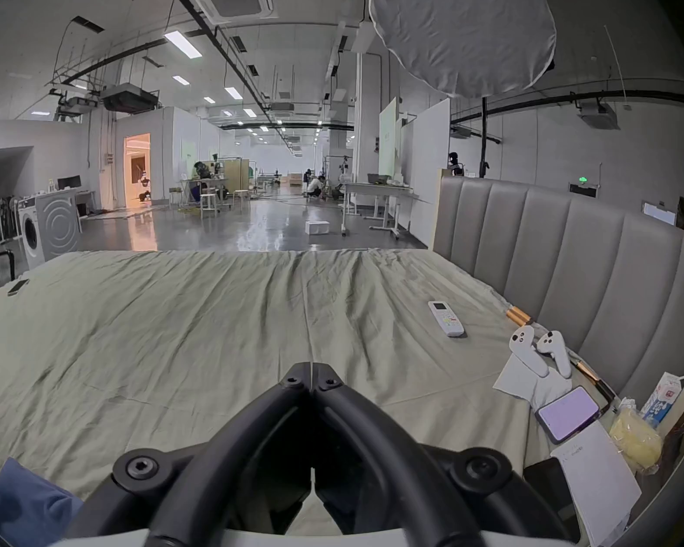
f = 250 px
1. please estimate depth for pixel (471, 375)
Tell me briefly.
Looks like 1.3 ft.
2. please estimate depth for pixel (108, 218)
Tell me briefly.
Looks like 13.4 ft.
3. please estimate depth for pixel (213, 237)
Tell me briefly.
Looks like 10.1 ft.
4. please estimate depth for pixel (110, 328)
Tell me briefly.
Looks like 1.2 ft.
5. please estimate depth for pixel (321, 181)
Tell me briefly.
Looks like 22.0 ft.
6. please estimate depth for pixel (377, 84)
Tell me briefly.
Looks like 15.8 ft.
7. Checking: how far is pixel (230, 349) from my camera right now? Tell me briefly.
1.4 ft or so.
